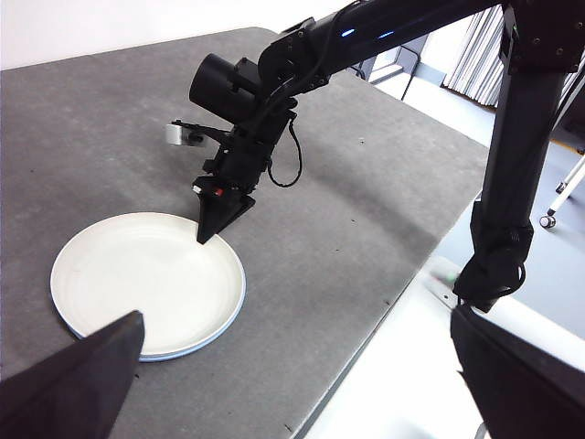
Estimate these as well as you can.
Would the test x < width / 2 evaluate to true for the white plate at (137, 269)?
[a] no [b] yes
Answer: b
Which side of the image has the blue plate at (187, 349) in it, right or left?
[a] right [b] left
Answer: b
